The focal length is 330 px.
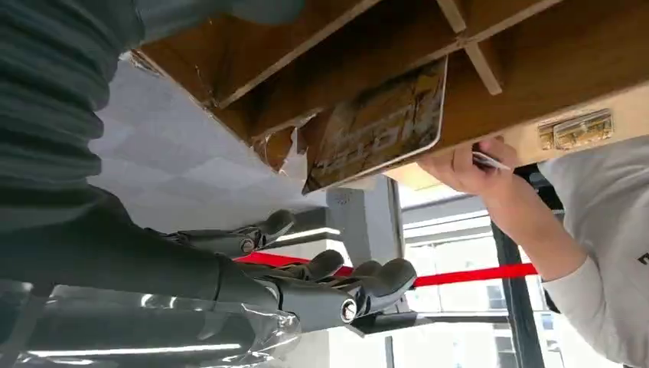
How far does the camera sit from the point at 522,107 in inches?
4.82

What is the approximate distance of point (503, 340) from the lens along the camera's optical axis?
301.0 centimetres

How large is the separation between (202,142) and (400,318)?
1428mm

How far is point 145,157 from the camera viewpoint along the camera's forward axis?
79.76 inches

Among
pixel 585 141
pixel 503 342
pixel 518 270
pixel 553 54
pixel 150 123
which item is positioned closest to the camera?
pixel 553 54

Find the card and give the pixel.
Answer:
(378, 126)

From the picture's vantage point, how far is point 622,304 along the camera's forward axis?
568 mm

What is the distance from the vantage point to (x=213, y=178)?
2.369 meters

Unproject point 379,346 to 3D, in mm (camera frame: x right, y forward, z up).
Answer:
(566, 3454, -1671)

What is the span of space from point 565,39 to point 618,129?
412 millimetres

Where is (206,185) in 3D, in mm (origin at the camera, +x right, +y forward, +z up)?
(-889, 2473, 11)

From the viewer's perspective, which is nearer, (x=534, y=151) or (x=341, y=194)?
(x=534, y=151)

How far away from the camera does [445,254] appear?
3.600 metres

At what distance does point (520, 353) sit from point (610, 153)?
2688mm

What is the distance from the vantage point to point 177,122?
171.6 centimetres

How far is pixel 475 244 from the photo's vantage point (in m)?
3.400

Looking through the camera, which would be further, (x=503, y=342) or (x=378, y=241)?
(x=503, y=342)

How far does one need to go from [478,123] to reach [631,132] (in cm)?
44.2
